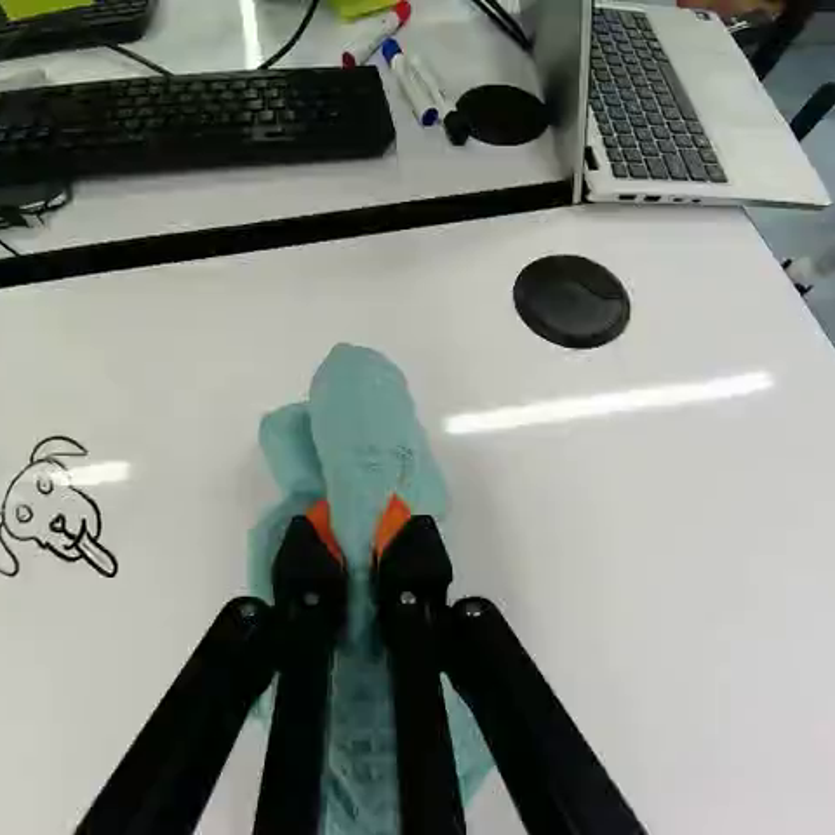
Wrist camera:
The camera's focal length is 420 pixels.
How broad is the round black disc at (574, 301)? Measure in centimetres.
approximately 9.3 cm

Which of these is closer to the viewer: the soft blue-green cloth towel at (369, 418) or the open silver laptop at (783, 176)?
the soft blue-green cloth towel

